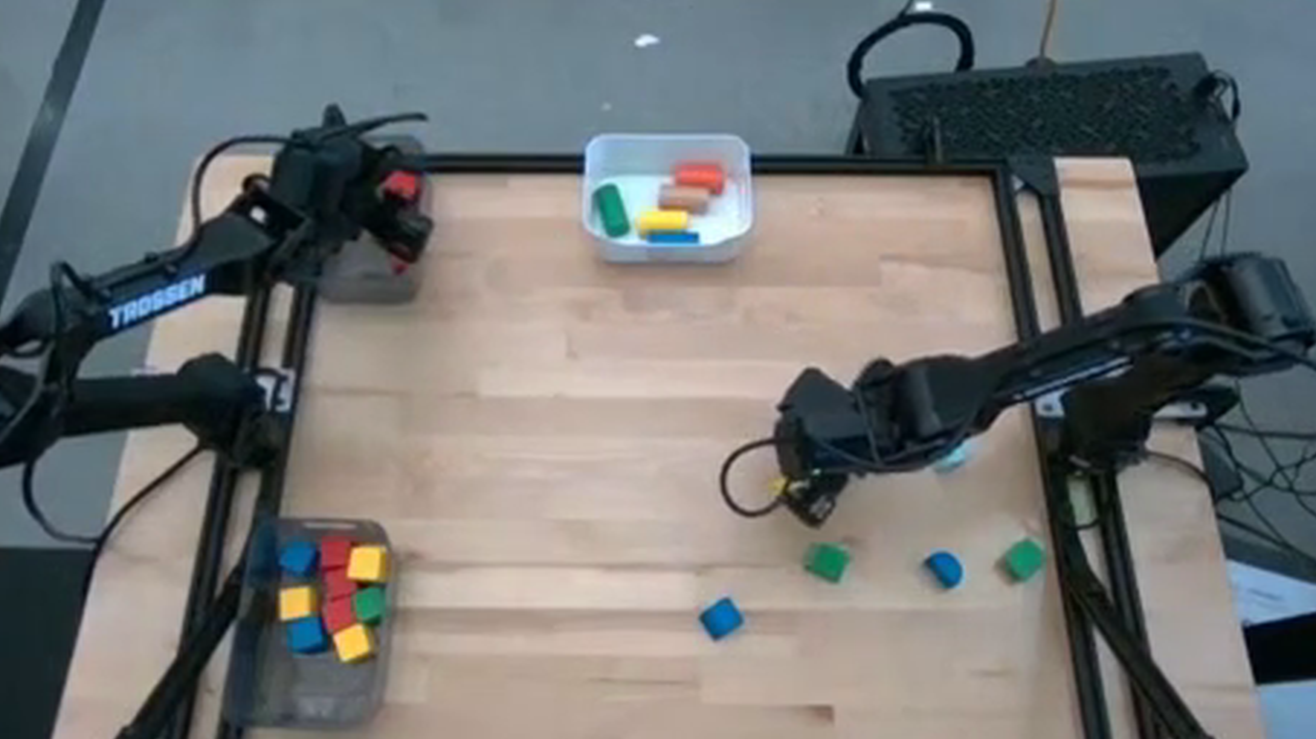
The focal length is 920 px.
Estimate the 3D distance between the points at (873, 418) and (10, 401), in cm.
66.9
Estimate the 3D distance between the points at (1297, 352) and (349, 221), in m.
0.835
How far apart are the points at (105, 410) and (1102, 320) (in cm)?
80.4
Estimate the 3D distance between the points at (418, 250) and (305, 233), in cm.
15.3
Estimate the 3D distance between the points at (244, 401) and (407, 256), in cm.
22.0
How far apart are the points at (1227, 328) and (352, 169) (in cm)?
79.7
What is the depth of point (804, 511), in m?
0.886
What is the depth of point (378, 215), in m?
1.001
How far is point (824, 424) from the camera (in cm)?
78.2
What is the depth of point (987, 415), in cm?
73.7
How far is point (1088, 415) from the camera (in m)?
0.885
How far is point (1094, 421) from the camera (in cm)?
88.2
